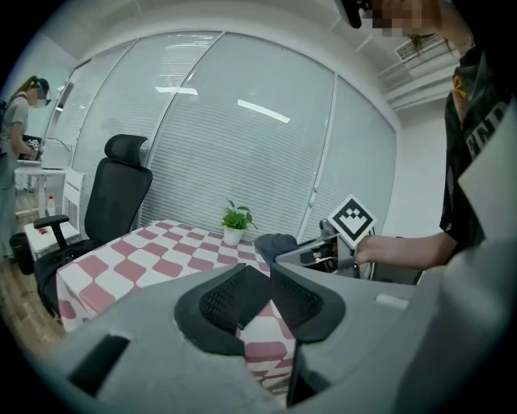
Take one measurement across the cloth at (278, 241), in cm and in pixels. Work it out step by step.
Real size ≈ 7.1 cm
Opposite edges: (260, 254), (289, 234)
Apparent size = √((289 − 260)² + (254 − 234)²) = 35 px
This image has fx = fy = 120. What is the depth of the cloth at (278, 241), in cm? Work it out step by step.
Depth = focal length × real size ÷ apparent size = 120 × 7.1 ÷ 35 = 24.3 cm
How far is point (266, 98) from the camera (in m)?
0.66
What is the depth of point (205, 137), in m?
0.64
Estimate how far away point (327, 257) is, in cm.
18.6
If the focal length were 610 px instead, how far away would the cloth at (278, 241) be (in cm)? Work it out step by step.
Depth = focal length × real size ÷ apparent size = 610 × 7.1 ÷ 35 = 123.7 cm
